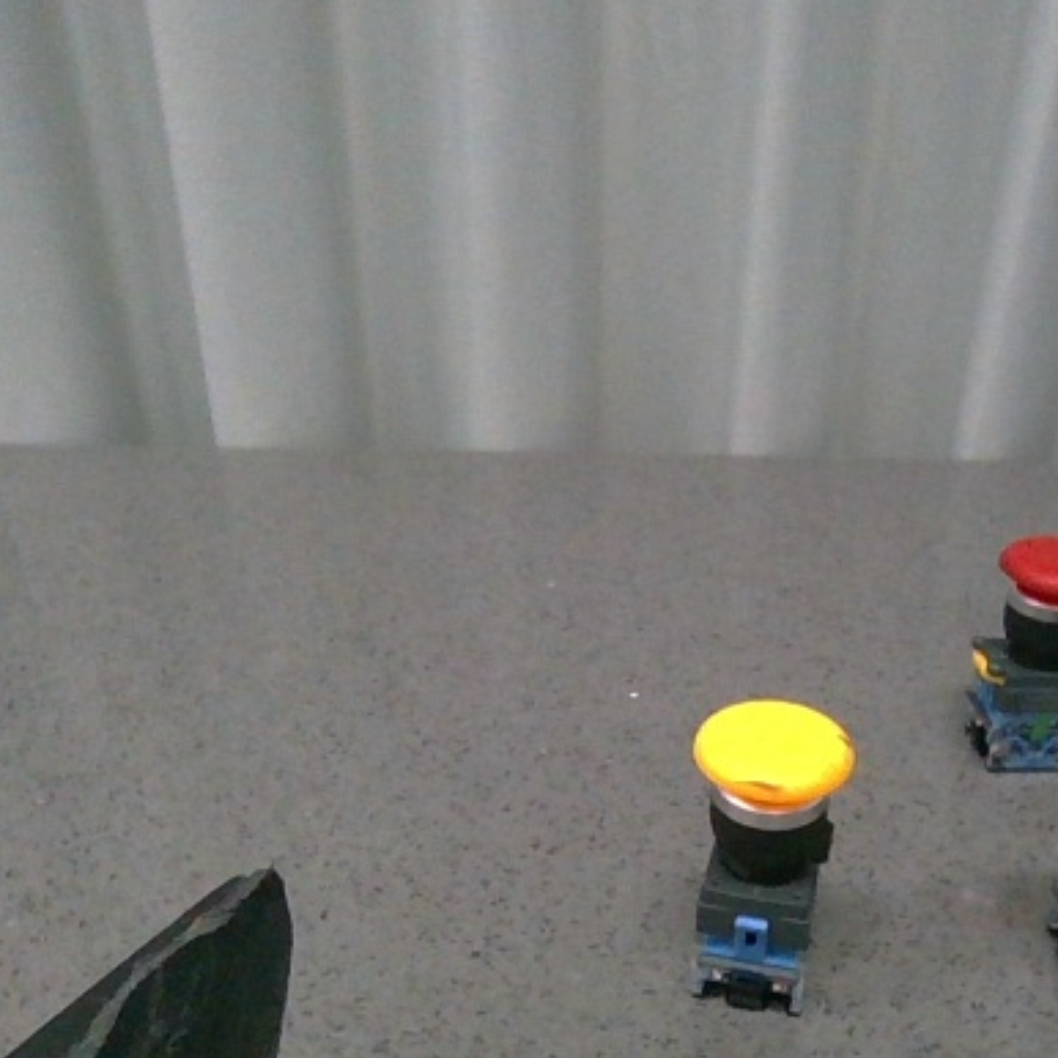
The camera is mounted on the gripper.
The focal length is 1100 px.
Operator: Could you tell me the width of the yellow cap seen at column 771, row 752? [mm] No need to be exact.
Robot: 37 mm.
Operator: quick check: the yellow cap seen at column 771, row 752 or the red-capped button closer to cam?
Robot: The yellow cap.
Operator: Tell me the distance between the yellow cap seen at column 771, row 752 and the red-capped button seen at column 1056, row 568. [mm] No need to be exact.
Robot: 151 mm.
